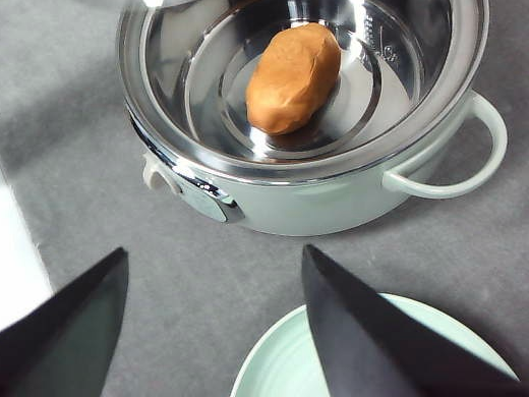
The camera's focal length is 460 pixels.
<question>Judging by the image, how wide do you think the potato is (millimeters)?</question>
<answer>58 mm</answer>
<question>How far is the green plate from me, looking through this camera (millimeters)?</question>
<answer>337 mm</answer>
